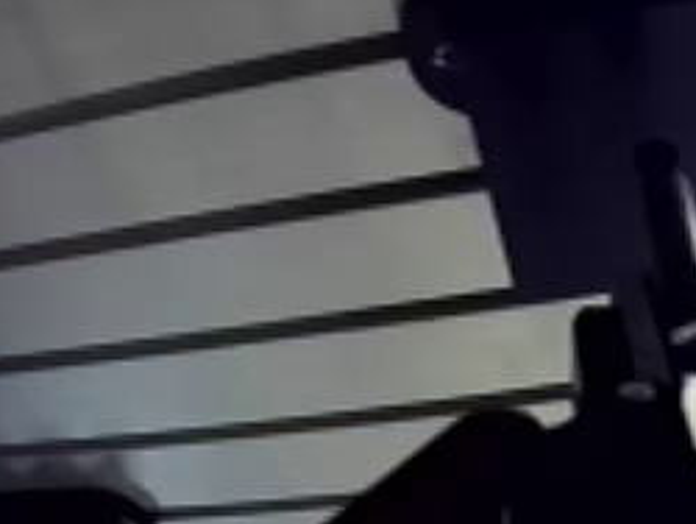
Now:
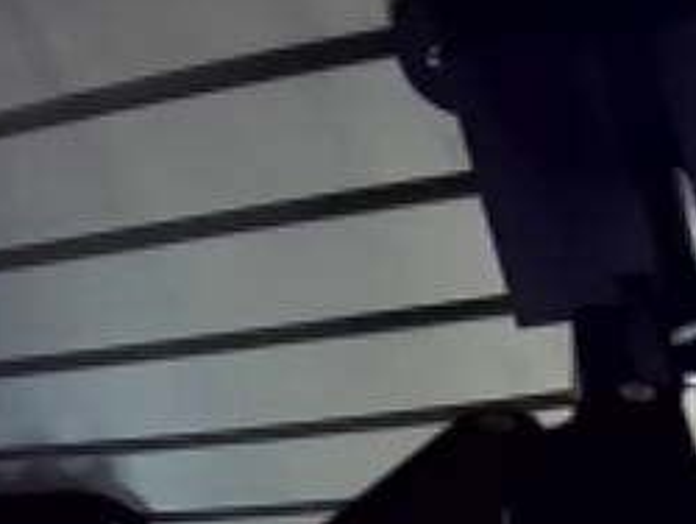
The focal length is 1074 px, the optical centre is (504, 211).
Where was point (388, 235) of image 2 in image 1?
[392, 231]
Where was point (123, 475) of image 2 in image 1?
[133, 470]
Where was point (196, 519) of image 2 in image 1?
[204, 514]
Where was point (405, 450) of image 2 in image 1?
[407, 447]
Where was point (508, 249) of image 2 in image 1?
[513, 243]
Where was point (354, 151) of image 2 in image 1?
[361, 150]
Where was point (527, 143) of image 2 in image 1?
[526, 130]
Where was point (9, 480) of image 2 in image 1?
[21, 477]
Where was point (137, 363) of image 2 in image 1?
[149, 358]
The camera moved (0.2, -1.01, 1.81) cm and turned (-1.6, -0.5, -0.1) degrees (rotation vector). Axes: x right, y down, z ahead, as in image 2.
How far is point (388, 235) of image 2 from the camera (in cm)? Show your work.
In image 1: (392, 231)
Lens distortion: small
Corrected for the turn = (392, 231) rotated by (1.6, 0.5, 0.1) degrees = (401, 201)
Parallax in y = 201 - 235 = -34 px
Pixels from centre = 201 - 211 = -10 px
Depth = (focal length · move down - pixels from centre · move ahead) / parallax = (1074 · (-1.01) - (-10) · 1.81) / (-34) = (-1084.74 - (-18.1)) / (-34) = -1066.64 / (-34) = 31.4 cm
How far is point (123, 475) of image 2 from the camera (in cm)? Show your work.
In image 1: (133, 470)
Lens distortion: too large to triangulate
Depth by eye ≈ 40.0 cm
